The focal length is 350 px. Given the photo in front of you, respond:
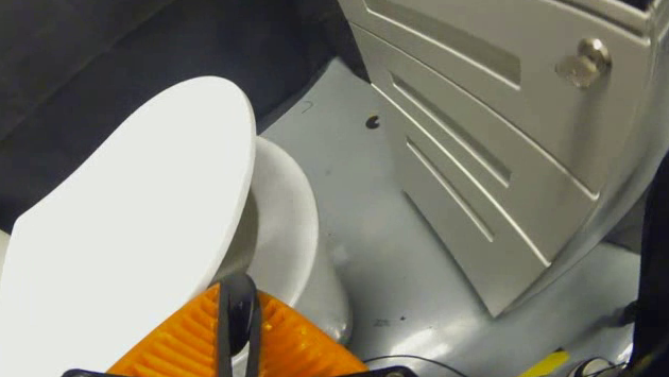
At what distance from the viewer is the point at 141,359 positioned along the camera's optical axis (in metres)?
0.084

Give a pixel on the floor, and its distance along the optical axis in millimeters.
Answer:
(404, 259), 627 millimeters

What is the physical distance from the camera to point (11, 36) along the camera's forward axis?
21.53 inches

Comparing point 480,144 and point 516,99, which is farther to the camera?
point 480,144

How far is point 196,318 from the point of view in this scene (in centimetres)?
11.4

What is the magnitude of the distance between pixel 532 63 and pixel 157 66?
3.285 ft

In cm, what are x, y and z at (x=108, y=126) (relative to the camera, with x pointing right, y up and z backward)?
(-68.1, 20.5, -88.4)

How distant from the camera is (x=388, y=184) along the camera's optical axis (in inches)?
28.45

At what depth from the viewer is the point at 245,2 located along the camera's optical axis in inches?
35.94

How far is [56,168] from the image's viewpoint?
33.48 inches

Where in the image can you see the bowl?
[287,227]

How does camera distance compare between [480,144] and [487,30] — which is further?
[480,144]

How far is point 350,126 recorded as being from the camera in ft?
2.806

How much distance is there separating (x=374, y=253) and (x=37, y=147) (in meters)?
1.015

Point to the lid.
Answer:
[122,239]

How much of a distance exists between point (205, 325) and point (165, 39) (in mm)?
1010

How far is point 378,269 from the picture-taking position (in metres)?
0.636

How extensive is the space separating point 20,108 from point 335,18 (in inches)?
42.85

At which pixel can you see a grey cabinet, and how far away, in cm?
(510, 100), 21.3 cm

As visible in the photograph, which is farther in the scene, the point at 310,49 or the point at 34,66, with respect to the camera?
the point at 310,49

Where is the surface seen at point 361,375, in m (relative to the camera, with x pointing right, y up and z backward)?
(0.011, -0.058, -0.082)
